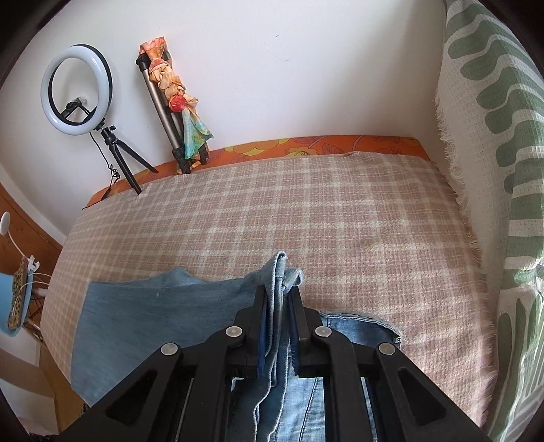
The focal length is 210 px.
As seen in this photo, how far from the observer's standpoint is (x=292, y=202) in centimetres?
31.9

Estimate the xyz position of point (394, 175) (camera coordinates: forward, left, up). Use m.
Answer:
(0.302, -0.203, 0.101)

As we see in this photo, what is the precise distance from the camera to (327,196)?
0.312m

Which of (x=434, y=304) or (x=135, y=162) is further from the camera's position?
(x=135, y=162)

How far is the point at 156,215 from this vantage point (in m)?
0.385

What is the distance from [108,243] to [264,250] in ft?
1.297

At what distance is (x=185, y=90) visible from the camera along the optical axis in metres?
0.333

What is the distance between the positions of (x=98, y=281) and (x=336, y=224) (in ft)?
1.585

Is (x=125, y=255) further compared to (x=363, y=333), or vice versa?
(x=125, y=255)

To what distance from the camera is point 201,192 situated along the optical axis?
385 millimetres

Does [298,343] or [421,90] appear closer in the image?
[298,343]

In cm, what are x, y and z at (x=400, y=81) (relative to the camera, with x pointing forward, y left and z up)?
(27.0, -24.7, 30.1)

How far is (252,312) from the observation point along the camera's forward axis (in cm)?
8.7

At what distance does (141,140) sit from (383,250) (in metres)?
0.605

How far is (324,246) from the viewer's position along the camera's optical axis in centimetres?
26.5

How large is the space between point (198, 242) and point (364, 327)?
0.858ft

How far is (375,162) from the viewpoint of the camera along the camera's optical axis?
0.321 m

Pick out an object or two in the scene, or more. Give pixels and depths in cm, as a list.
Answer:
- waistband (359, 320): 17.2 cm
